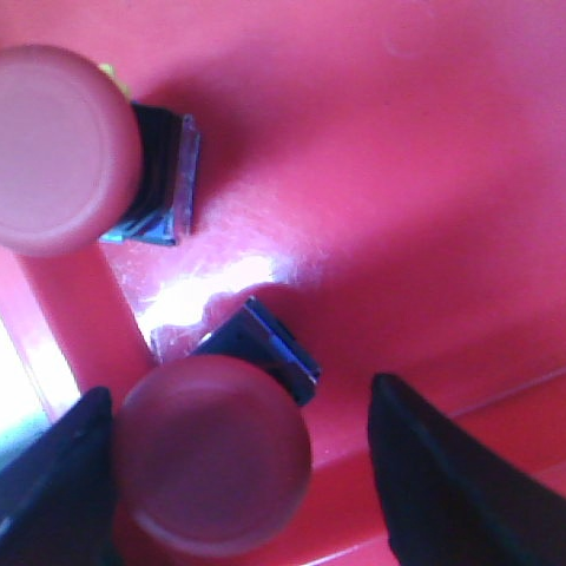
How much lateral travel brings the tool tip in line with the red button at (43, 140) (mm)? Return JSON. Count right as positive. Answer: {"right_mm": -36}
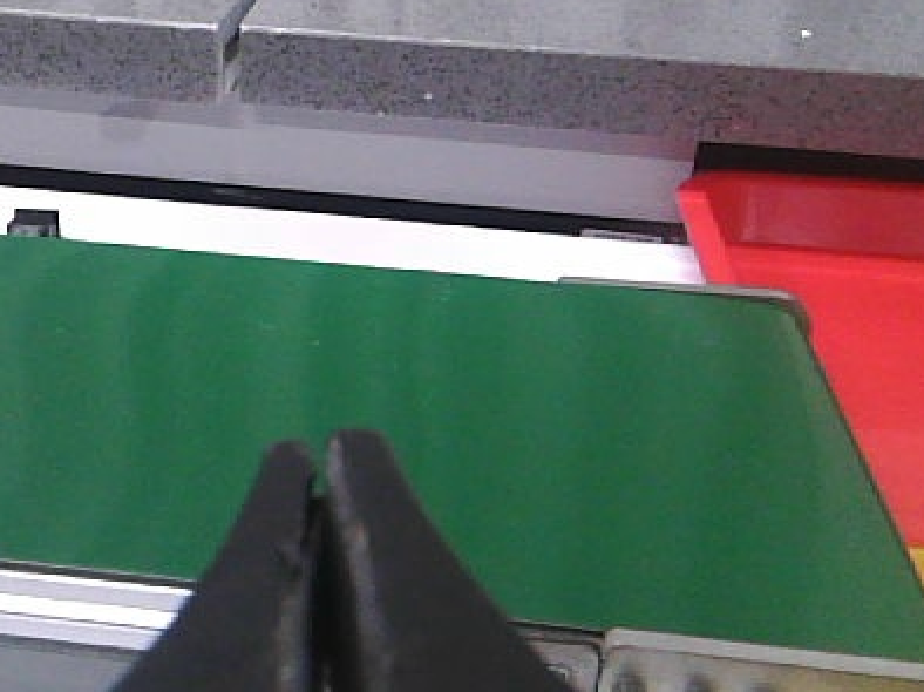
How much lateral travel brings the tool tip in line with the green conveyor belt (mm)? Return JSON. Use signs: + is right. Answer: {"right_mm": 82}
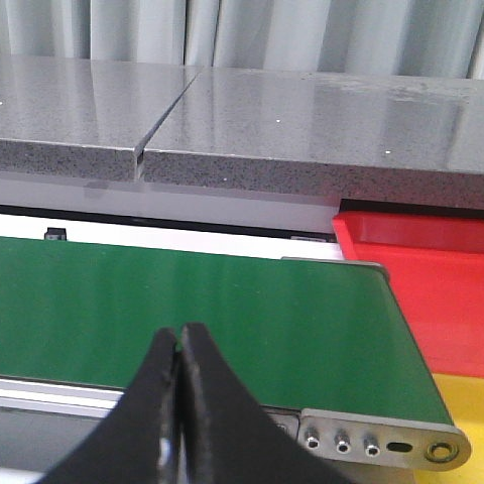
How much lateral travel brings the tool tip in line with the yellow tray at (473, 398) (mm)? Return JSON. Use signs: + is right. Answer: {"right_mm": 191}
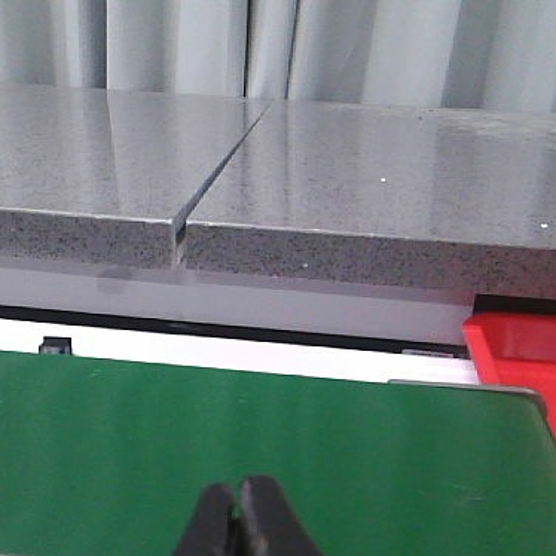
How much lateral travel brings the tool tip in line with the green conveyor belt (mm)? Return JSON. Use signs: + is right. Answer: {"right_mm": 81}
